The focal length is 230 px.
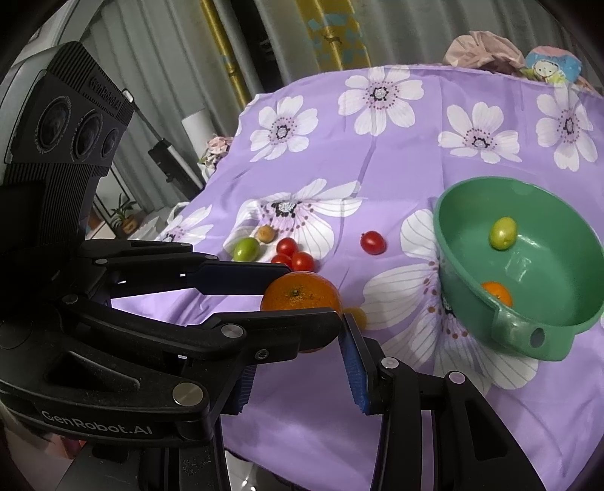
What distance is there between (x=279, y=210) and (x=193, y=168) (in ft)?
4.50

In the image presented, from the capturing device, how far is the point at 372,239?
0.26m

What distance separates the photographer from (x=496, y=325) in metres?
0.10

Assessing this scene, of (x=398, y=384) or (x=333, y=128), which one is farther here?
(x=333, y=128)

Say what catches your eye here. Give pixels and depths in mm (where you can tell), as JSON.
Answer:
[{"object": "small yellow fruit", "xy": [357, 315]}, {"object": "orange", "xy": [302, 297], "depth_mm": 103}]

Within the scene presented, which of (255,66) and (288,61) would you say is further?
(255,66)

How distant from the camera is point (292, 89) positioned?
1.996 feet

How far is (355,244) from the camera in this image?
0.964ft

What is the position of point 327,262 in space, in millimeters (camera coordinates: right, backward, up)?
(33, -288, -4)

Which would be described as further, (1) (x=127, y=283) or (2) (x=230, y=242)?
(2) (x=230, y=242)

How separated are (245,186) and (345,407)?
0.52 meters

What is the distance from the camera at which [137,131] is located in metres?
1.39

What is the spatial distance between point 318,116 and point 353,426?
71.0cm

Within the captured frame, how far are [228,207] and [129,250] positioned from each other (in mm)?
411

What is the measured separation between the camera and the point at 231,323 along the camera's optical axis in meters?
0.07

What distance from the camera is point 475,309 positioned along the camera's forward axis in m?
0.13

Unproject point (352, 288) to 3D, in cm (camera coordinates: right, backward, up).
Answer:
(5.6, -24.7, -3.2)

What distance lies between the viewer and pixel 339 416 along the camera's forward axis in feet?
0.47
